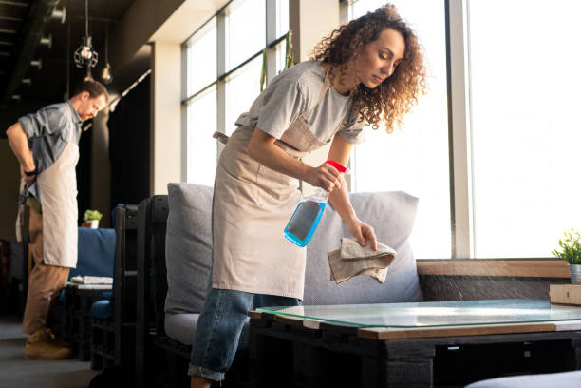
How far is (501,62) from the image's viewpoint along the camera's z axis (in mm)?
2793

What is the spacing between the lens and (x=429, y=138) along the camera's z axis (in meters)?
3.21

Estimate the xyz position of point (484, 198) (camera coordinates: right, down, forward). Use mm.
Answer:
(826, 18, 2791)

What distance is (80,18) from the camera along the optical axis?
770cm

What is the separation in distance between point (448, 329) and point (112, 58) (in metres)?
7.92

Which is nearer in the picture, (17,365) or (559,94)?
(559,94)

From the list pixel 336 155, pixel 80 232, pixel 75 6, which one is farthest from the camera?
pixel 75 6

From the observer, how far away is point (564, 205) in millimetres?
2445

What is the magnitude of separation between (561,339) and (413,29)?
915 millimetres

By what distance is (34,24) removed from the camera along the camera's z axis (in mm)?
6719

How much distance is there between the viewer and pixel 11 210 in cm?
1167

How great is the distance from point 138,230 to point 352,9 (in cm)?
216

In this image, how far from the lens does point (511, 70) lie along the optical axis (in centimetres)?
274

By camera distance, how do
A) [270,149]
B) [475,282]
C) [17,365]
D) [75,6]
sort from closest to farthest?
[270,149], [475,282], [17,365], [75,6]

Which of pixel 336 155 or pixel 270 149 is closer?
pixel 270 149

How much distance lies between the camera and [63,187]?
366cm

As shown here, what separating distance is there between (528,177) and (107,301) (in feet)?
6.68

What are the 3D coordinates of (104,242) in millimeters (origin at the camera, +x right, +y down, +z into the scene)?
(-1245, 328, 4402)

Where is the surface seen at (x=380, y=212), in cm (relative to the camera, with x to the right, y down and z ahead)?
(35, 7, 256)

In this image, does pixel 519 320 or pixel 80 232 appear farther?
pixel 80 232

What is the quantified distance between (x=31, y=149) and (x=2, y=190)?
8831mm

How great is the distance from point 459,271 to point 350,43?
3.79ft

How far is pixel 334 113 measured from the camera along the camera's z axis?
5.81 ft
